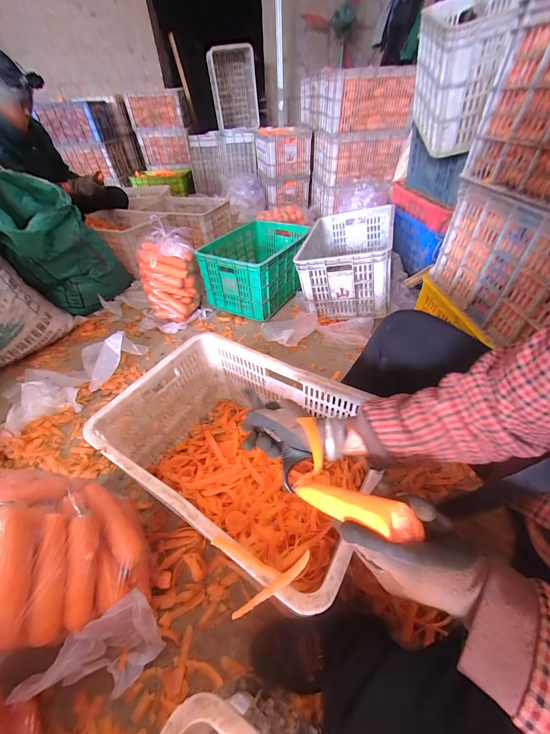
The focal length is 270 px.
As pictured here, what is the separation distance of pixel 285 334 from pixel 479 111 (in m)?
0.87

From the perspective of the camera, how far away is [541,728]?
0.17 meters

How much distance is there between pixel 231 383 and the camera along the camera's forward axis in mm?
796

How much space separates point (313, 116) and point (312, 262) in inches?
65.31

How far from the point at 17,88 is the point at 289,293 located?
1509 millimetres

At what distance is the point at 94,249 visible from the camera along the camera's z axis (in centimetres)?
126.4

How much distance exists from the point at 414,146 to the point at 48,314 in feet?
5.75

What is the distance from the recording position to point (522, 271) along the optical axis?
1.766ft

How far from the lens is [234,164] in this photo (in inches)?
93.70

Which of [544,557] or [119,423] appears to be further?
[119,423]

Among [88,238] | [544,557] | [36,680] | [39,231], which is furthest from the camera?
[88,238]

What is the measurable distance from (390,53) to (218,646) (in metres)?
2.68

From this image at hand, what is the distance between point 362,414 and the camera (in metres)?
0.36

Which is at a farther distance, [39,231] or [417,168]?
[417,168]

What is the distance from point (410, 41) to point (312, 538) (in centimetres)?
260.3

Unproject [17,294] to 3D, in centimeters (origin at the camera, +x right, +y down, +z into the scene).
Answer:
(-97.6, -27.6, 102.6)

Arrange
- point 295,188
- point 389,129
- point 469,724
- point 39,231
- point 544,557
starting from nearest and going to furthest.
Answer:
point 469,724 < point 544,557 < point 39,231 < point 389,129 < point 295,188

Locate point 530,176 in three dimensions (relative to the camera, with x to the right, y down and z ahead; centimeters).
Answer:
(47.8, -35.6, 50.5)

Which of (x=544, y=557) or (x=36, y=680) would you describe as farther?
(x=36, y=680)

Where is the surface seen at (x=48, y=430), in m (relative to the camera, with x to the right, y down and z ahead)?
(-0.698, 0.195, 0.833)

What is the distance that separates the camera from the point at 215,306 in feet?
4.23

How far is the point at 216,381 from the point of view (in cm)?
81.6

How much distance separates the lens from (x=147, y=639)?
0.48 metres
